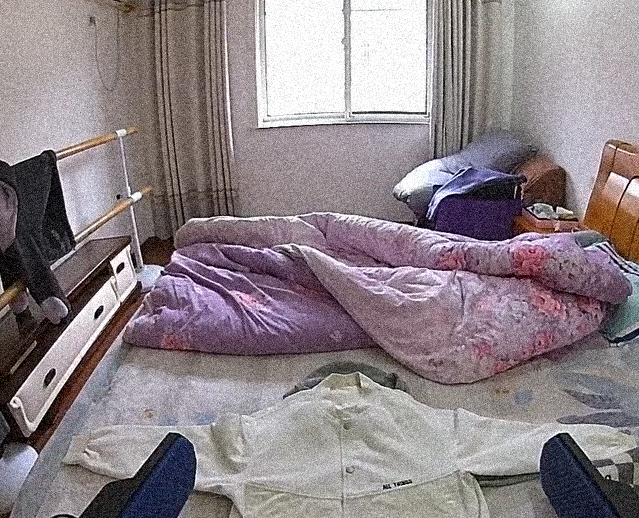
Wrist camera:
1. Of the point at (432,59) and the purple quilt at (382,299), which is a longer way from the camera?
point at (432,59)
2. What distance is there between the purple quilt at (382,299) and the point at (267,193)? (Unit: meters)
2.45
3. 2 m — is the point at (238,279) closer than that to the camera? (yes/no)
yes
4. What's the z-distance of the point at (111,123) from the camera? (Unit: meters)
2.93
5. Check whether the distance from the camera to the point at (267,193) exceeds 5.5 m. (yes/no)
no
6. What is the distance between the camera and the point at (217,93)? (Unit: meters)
3.19
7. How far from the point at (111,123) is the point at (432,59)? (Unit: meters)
2.43
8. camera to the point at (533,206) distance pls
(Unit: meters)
2.33
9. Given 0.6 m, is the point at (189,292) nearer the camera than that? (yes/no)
no
